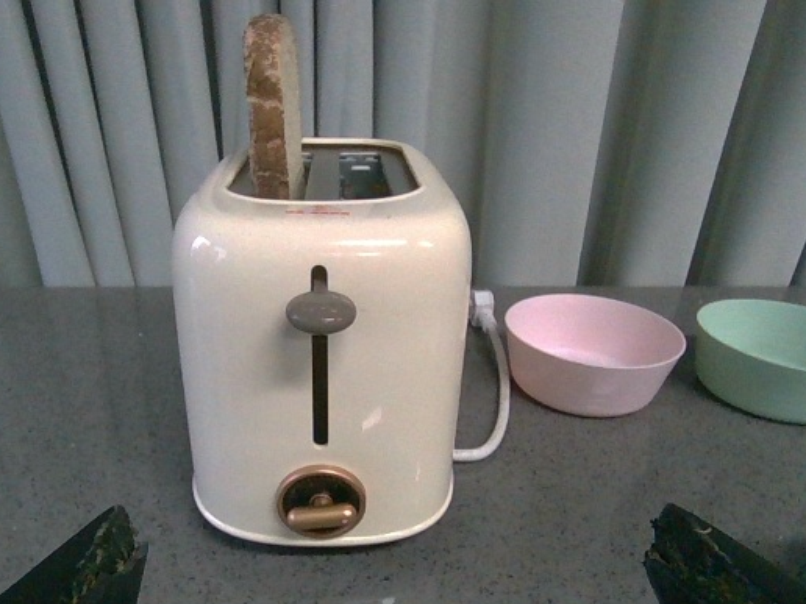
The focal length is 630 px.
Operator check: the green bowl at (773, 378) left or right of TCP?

The green bowl? right.

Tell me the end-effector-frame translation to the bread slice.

3.4 cm left, 6.2 cm up and 23.7 cm forward in the gripper frame.

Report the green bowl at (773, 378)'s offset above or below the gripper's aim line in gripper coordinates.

In gripper coordinates, the vertical correction needed to align with the green bowl at (773, 378) is 12.2 cm down.

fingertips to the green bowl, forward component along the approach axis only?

Roughly 25.9 cm ahead of the tips.

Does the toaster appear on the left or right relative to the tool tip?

Pretty sure it's left.

